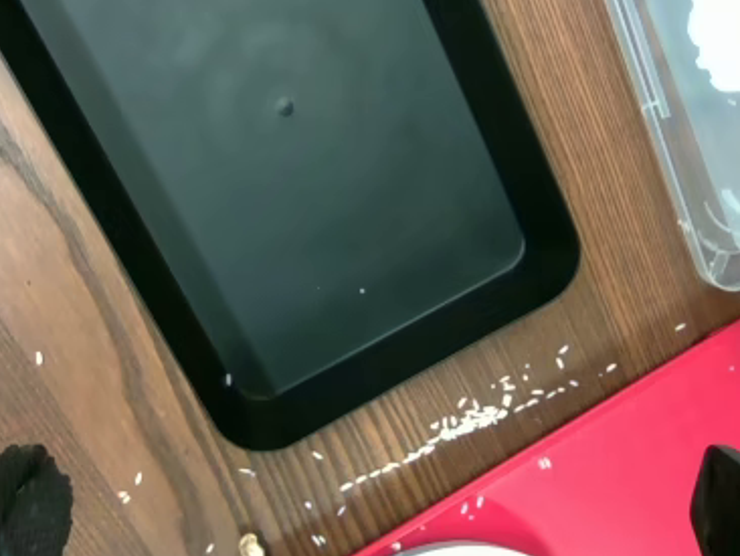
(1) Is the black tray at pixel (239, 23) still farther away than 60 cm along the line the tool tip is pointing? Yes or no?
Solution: No
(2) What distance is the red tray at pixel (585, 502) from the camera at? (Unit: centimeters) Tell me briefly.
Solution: Estimated at 37.5 cm.
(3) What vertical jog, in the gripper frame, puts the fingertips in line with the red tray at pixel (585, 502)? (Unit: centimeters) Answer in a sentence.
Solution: Offset is 22.4 cm down.
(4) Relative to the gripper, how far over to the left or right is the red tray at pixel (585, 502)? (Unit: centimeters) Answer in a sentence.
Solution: My estimate is 11.7 cm right.
